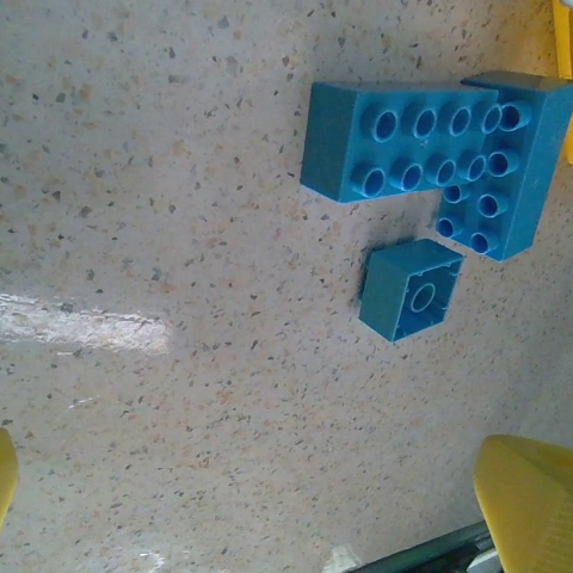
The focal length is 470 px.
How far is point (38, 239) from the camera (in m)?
0.116
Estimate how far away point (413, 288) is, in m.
0.177
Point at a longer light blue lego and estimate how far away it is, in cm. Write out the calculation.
Pixel: (491, 215)
Endpoints: (489, 257), (523, 74)
Apparent size = sqrt((523 - 489)^2 + (257 - 74)^2) = 186 px
Actual size: about 6.6 cm
Depth = focal length * actual size / apparent size = 470 * 6.6 / 186 = 16.7 cm
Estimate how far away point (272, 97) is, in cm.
13.1
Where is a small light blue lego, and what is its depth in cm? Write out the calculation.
Pixel: (411, 277)
Endpoints: (390, 340), (422, 239)
Apparent size = sqrt((422 - 390)^2 + (340 - 239)^2) = 106 px
Actual size: about 4.3 cm
Depth = focal length * actual size / apparent size = 470 * 4.3 / 106 = 19.1 cm
